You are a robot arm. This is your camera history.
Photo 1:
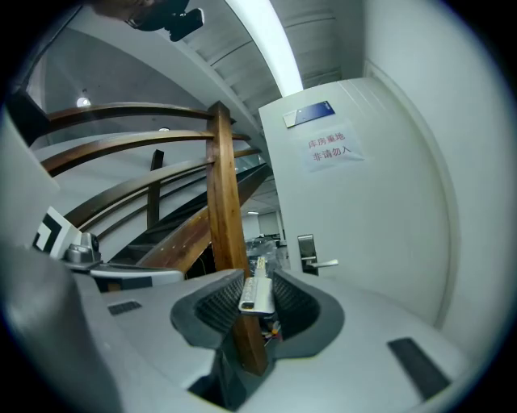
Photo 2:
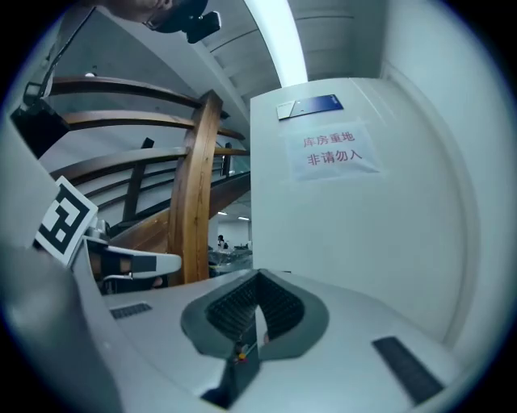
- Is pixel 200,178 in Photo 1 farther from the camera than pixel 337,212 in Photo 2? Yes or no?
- Yes
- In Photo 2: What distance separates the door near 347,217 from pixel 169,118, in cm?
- 85.9 cm
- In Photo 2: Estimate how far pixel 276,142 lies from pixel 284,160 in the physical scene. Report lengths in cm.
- 9.1 cm
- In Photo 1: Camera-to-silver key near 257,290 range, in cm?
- 9.8 cm
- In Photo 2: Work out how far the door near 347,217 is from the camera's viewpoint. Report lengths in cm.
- 30.0 cm
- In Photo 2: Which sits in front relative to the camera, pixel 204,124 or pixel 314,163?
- Pixel 314,163
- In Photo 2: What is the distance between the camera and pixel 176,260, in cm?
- 14.8 cm
